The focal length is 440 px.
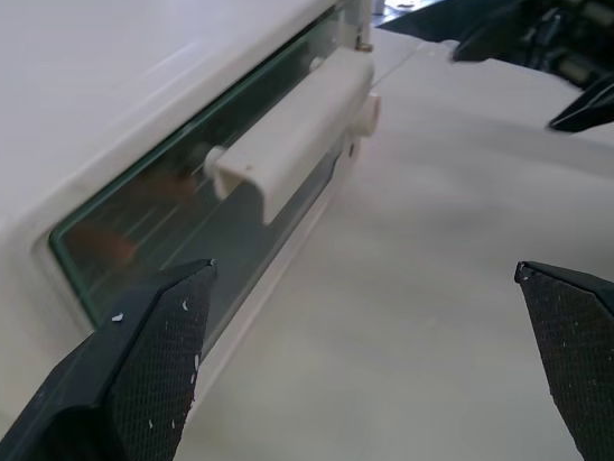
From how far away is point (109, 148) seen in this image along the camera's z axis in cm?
13.5

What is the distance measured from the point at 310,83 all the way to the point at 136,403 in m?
0.193

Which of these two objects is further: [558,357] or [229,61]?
[229,61]

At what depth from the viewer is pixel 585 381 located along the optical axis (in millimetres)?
74

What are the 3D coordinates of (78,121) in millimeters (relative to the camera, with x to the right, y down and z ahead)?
(-72, -34, 142)

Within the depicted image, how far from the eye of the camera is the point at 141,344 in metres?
0.067

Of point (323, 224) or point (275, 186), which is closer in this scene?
point (275, 186)

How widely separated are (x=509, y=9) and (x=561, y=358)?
10.79 inches

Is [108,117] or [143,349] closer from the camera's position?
[143,349]

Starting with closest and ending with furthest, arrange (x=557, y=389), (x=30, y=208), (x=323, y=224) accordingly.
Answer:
(x=557, y=389)
(x=30, y=208)
(x=323, y=224)

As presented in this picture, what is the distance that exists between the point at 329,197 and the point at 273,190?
18.8cm

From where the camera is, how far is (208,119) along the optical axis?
179mm

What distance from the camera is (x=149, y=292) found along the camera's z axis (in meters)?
0.077

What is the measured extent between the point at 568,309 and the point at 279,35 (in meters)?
0.173

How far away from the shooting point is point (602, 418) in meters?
0.069

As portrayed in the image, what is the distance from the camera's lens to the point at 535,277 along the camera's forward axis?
0.094 meters

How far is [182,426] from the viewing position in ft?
0.263

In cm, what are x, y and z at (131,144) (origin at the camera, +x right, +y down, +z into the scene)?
(-5.5, -2.7, 14.2)

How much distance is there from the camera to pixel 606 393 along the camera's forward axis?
0.224 ft

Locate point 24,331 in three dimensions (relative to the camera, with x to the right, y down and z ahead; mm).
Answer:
(-83, 30, 132)

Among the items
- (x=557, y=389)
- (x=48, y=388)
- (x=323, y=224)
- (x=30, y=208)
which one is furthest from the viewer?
(x=323, y=224)
